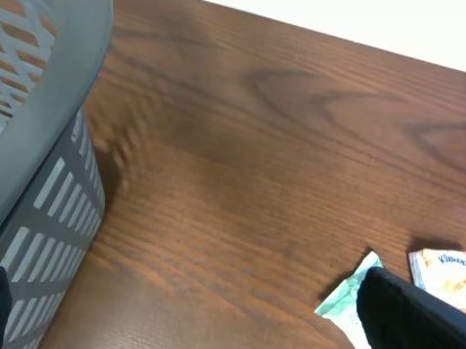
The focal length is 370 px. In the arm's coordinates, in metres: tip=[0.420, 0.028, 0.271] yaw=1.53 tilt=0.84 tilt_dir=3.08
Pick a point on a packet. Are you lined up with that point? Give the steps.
Packet: at (339, 307)
Where the gripper would land, going straight down: (170, 300)
Gap right in the image ≈ 0.163 m
Gap up in the image ≈ -0.005 m
Image right, in the arm's axes = (cos(yaw), sin(yaw)) = (cos(1.53), sin(1.53)) = (0.041, 0.999)
Image up, in the arm's axes = (-sin(yaw), cos(yaw)) = (-0.999, 0.041)
Move = gap right · image right + gap up · image up = 0.163 · (0.041, 0.999) + (-0.005) · (-0.999, 0.041) = (0.012, 0.163) m
Target = tip + move = (0.420, 0.028) + (0.012, 0.163) = (0.432, 0.191) m
Distance to move = √(0.012² + 0.163²) = 0.163 m
Lined up (within 0.02 m)? 0.163 ≥ 0.02, so no
